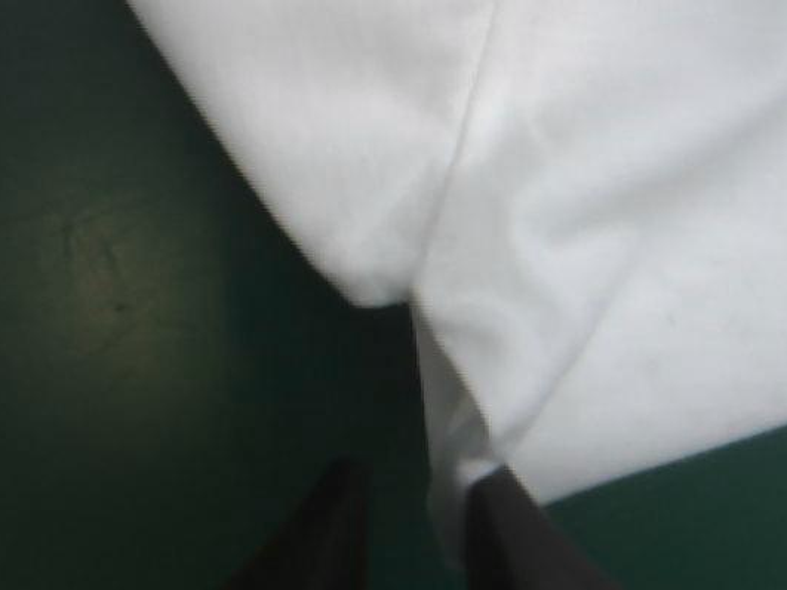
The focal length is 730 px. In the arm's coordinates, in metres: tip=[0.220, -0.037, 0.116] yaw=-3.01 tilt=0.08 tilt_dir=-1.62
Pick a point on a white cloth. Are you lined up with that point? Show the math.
White cloth: pixel (623, 203)
Where the gripper would land: (418, 416)
Gap right in the image ~ 0.038 m
Gap up in the image ~ 0.045 m
Image right, in the arm's axes = (cos(yaw), sin(yaw)) = (cos(-3.01), sin(-3.01)) = (-0.991, -0.131)
Image up, in the arm's axes = (-sin(yaw), cos(yaw)) = (0.131, -0.991)
Move = gap right * image right + gap up * image up = 0.038 * (-0.991, -0.131) + 0.045 * (0.131, -0.991) = (-0.032, -0.050) m
New position = tip + move = (0.220, -0.037) + (-0.032, -0.050) = (0.188, -0.087) m
Distance to move = sqrt((-0.032)**2 + (-0.050)**2) = 0.059 m
Lined up (within 0.02 m)? 0.059 >= 0.02, so no
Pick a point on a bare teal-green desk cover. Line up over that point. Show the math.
Bare teal-green desk cover: pixel (159, 377)
Where the gripper would land: (418, 416)
Gap right in the image ~ -0.054 m
Gap up in the image ~ 0.009 m
Image right, in the arm's axes = (cos(yaw), sin(yaw)) = (cos(-3.01), sin(-3.01)) = (-0.991, -0.131)
Image up, in the arm's axes = (-sin(yaw), cos(yaw)) = (0.131, -0.991)
Move = gap right * image right + gap up * image up = -0.054 * (-0.991, -0.131) + 0.009 * (0.131, -0.991) = (0.055, -0.002) m
New position = tip + move = (0.220, -0.037) + (0.055, -0.002) = (0.275, -0.039) m
Distance to move = sqrt(0.055**2 + (-0.002)**2) = 0.055 m
Lined up already (within 0.02 m)? 0.055 >= 0.02, so no
